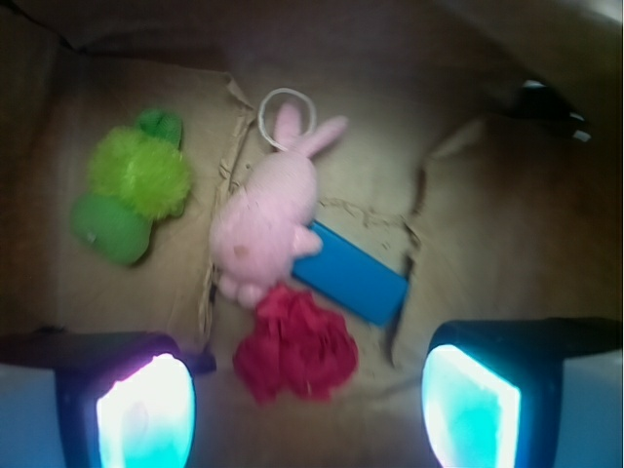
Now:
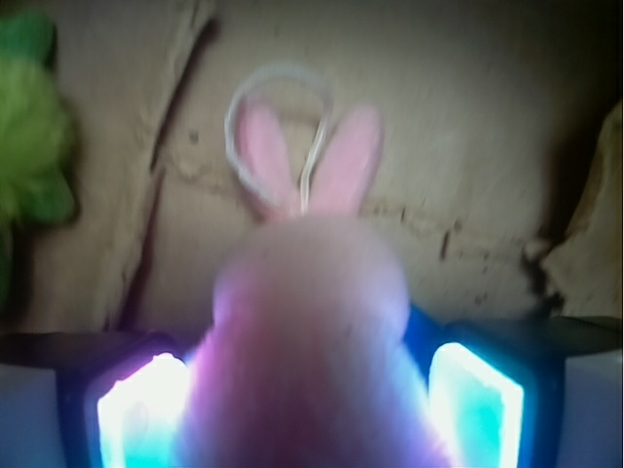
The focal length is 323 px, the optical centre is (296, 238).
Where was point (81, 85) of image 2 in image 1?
[190, 148]
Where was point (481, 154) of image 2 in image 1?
[381, 176]
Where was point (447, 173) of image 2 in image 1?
[365, 185]
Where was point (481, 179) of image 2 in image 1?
[382, 188]
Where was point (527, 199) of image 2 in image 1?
[405, 196]
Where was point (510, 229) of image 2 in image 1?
[397, 210]
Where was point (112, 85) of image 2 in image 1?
[206, 148]
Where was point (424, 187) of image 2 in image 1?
[355, 192]
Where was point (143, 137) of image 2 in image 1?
[223, 173]
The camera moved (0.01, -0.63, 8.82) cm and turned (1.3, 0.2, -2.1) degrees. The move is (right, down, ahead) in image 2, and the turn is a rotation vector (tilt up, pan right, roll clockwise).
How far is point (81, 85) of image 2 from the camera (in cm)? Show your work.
In image 1: (190, 148)
Lens distortion: too large to triangulate
Depth: about 7.4 cm
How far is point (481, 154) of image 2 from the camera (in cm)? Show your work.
In image 1: (381, 176)
Lens distortion: small
With the camera's turn undone = (381, 176) rotated by (-1.3, -0.2, 2.1) degrees = (382, 187)
Parallax in x = 382 - 481 = -99 px
Pixels from centre = 382 - 296 = 86 px
Depth = (focal length * move right - pixels from centre * move ahead) / parallax = (323 * 0.01 - 86 * 8.82) / (-99) = (3.23 - 758.52) / (-99) = -755.29 / (-99) = 7.6 cm
